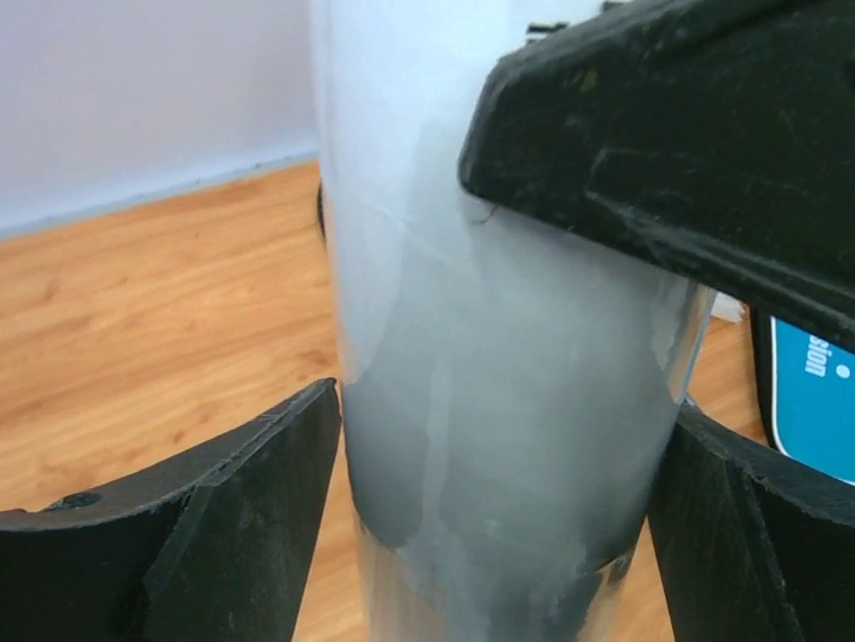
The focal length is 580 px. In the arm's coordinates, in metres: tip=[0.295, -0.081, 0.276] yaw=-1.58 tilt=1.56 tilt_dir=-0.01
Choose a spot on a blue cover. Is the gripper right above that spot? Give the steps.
Blue cover: at (847, 408)
Spot straight below the gripper: (490, 618)
Offset right in the picture ≈ 0.268 m
Offset up in the picture ≈ 0.139 m
Picture right, in the arm's axes = (cos(yaw), sin(yaw)) = (cos(-1.58), sin(-1.58)) = (-0.009, -1.000)
Picture up, in the arm's axes = (-sin(yaw), cos(yaw)) = (1.000, -0.009)
Move = offset right × picture right + offset up × picture up = 0.268 × (-0.009, -1.000) + 0.139 × (1.000, -0.009) = (0.137, -0.269) m
Target = tip + move = (0.295, -0.081) + (0.137, -0.269) = (0.432, -0.350) m
Distance to move = √(0.137² + (-0.269)²) = 0.302 m
Lined up (within 0.02 m)? 0.302 ≥ 0.02, so no
